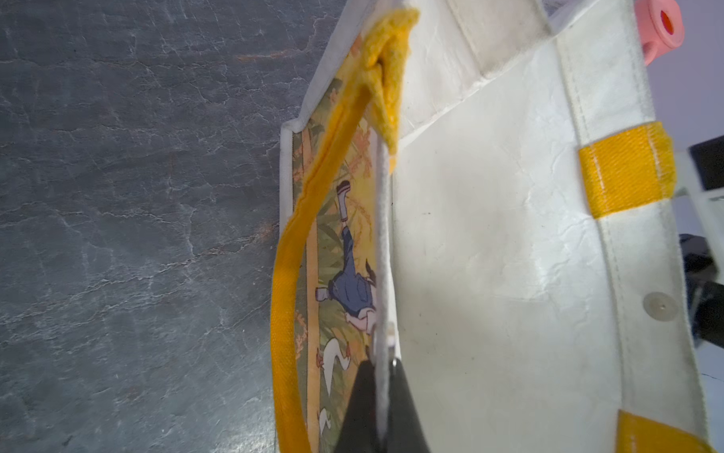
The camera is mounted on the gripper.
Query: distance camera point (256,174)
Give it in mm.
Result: 271
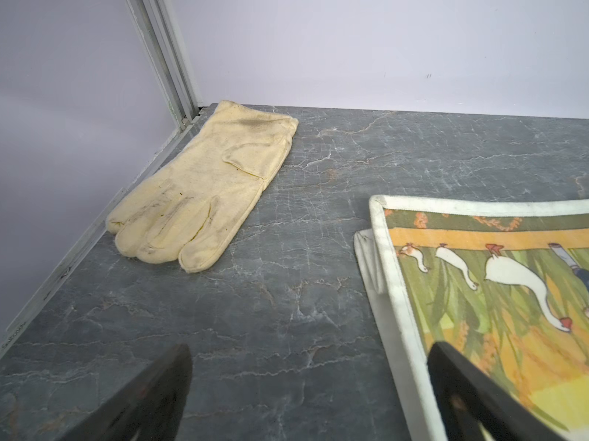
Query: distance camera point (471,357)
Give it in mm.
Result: 163
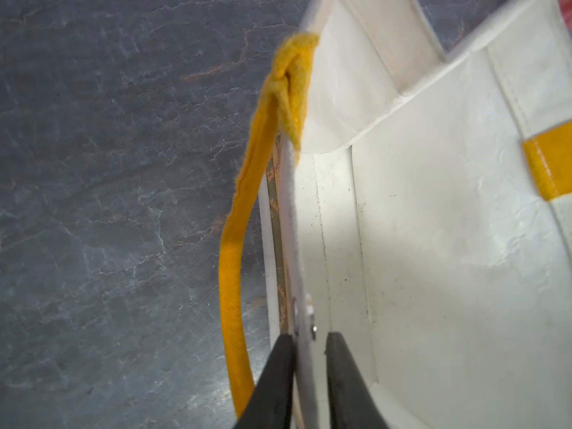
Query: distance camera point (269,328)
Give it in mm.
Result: 292
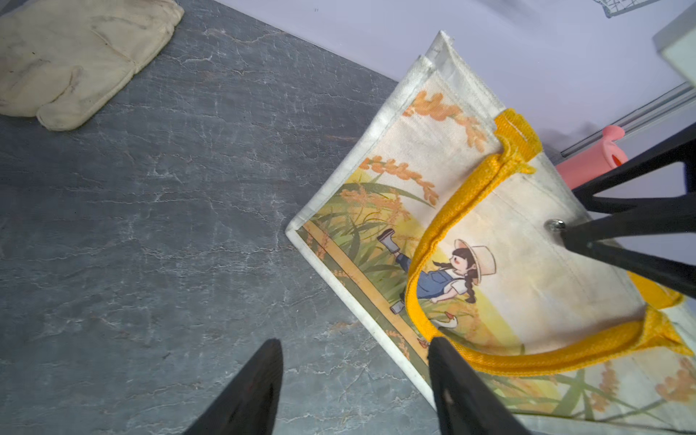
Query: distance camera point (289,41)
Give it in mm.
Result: 442
